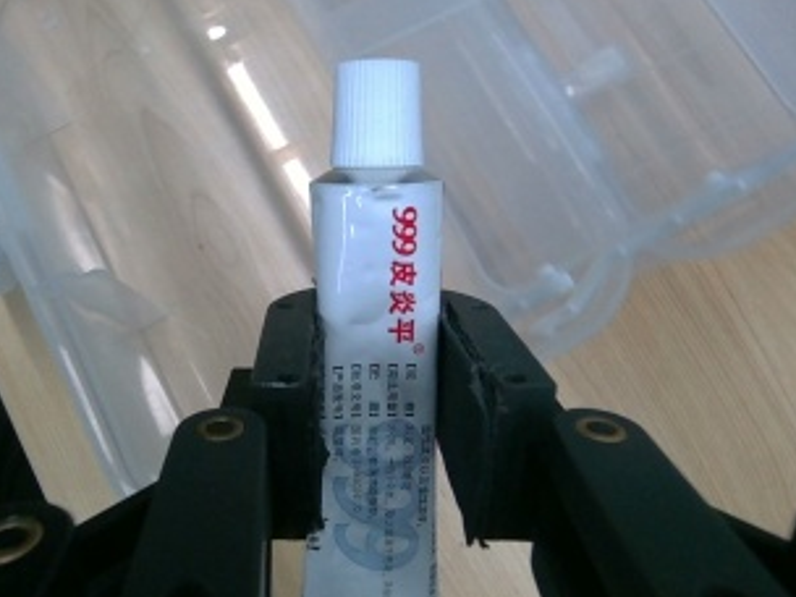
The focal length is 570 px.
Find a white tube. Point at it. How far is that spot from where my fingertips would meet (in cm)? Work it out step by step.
Where the fingertips would meet: pixel (374, 333), depth ~ 11.2 cm
White tube: pixel (373, 197), depth ~ 8.8 cm
Ahead = object depth - fingertip depth = 8.8 - 11.2 = -2.4 cm
Right of the fingertips ~ -0.2 cm
Down from the fingertips ~ -2.2 cm
Straight-line distance = sqrt(ahead**2 + right**2 + down**2) = sqrt((-2.4)**2 + (-0.2)**2 + (-2.2)**2) = 3.3 cm
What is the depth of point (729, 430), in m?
0.278
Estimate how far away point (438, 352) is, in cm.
9.6
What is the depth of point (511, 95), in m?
0.312
